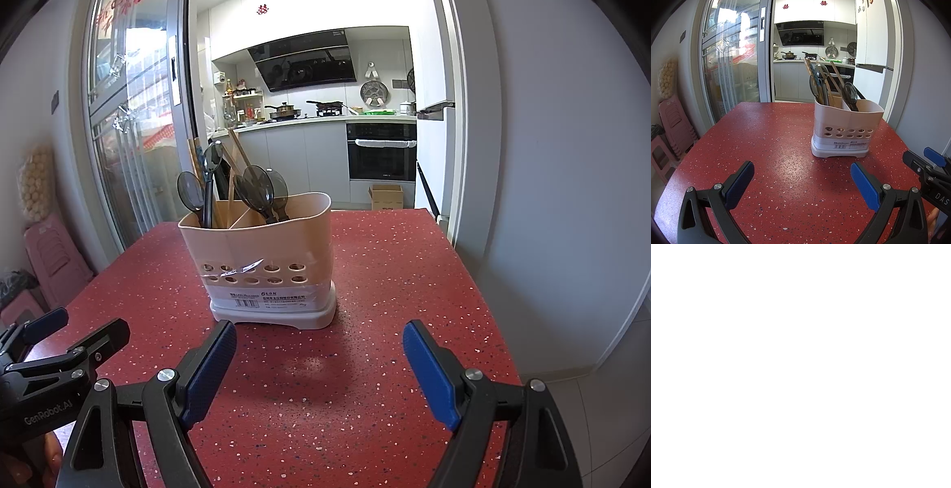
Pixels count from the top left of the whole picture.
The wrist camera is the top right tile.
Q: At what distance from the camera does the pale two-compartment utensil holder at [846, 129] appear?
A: The distance between the lens and the pale two-compartment utensil holder at [846, 129] is 22.5 centimeters.
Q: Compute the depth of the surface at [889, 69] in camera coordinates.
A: From the lens, the surface at [889, 69] is about 43.5 centimeters away.
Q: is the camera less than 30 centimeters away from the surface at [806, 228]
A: yes
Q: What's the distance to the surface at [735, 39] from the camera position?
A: The surface at [735, 39] sits 45.1 centimeters from the camera.
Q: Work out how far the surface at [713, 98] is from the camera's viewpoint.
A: The surface at [713, 98] has a depth from the camera of 77.4 centimeters.
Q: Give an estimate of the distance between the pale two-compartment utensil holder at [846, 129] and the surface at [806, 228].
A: The straight-line distance between the pale two-compartment utensil holder at [846, 129] and the surface at [806, 228] is 19.9 centimeters.
